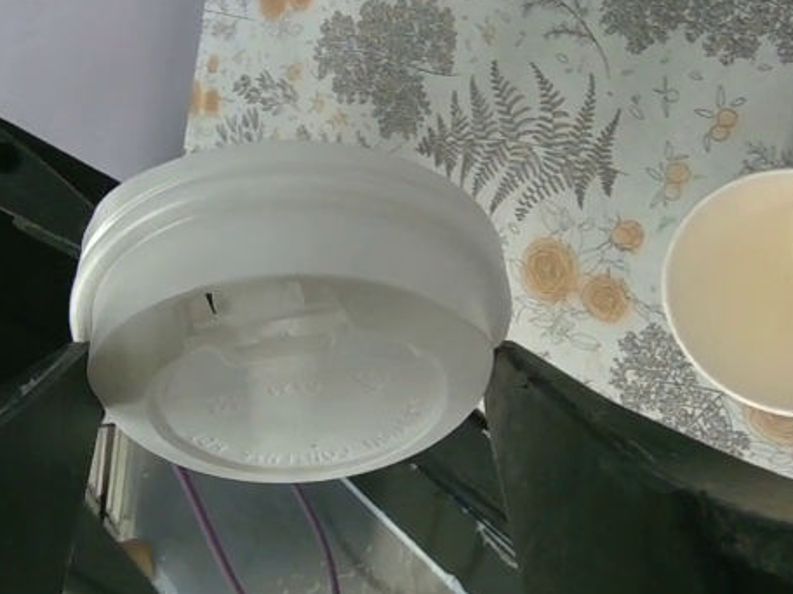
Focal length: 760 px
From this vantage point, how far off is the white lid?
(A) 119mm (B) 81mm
(A) 119mm
